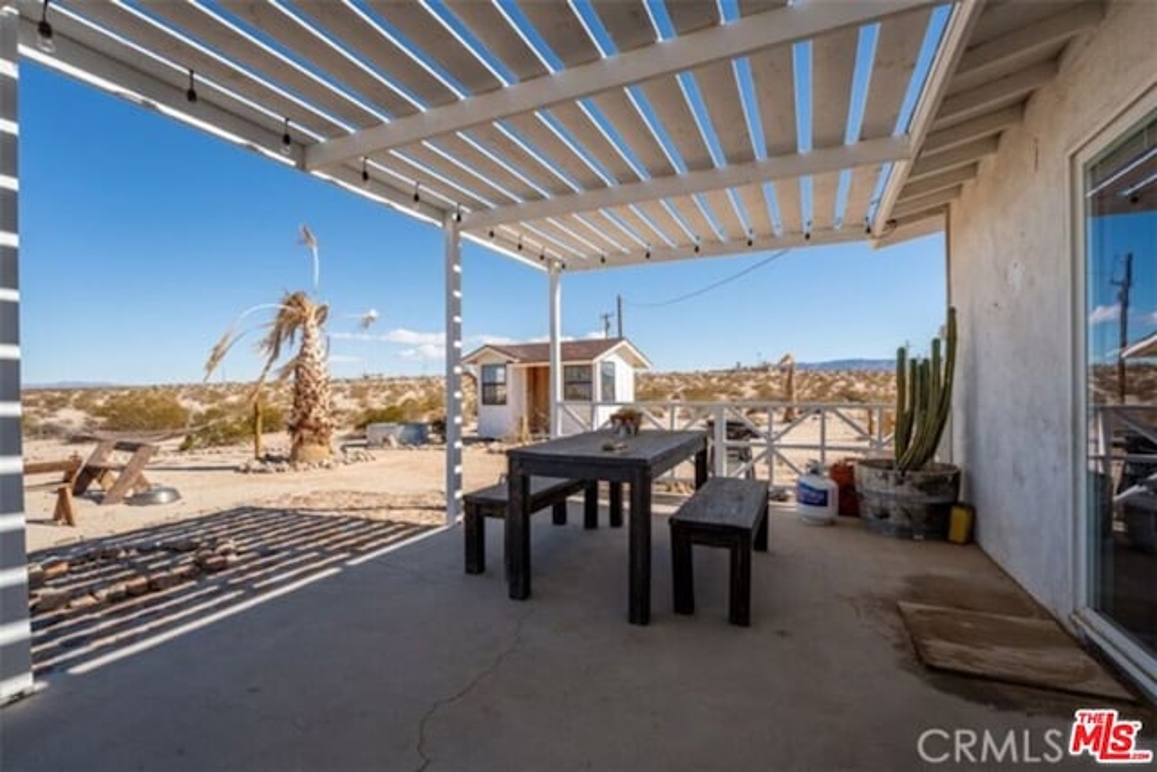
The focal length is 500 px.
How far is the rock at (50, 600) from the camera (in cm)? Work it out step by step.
Edges: (30, 604), (71, 596)
Actual size ≈ 22.9 cm
Apparent size = √((71 - 30)² + (604 - 596)²) = 42 px
Distance = focal length × actual size / apparent size = 500 × 22.9 / 42 = 272.6 cm
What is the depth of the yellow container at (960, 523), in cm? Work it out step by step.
Edges: (963, 502), (958, 544)
Actual size ≈ 32.0 cm
Apparent size = √((963 - 958)² + (544 - 502)²) = 42 px
Distance = focal length × actual size / apparent size = 500 × 32.0 / 42 = 381.0 cm
